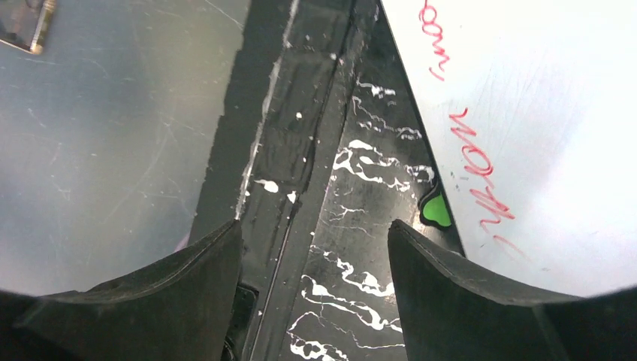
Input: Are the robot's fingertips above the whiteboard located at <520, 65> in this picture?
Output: No
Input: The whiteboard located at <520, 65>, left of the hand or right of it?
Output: Right
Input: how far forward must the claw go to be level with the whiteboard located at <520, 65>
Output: 8.1 centimeters
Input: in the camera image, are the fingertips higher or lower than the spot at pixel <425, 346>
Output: Higher
